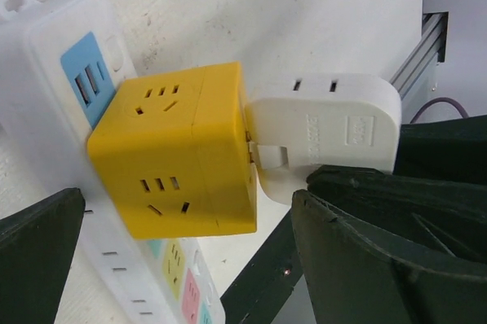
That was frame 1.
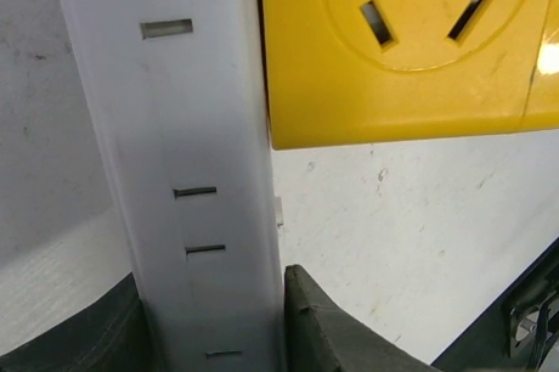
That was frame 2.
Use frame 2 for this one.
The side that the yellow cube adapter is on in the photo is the right.
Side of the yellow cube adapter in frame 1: left.
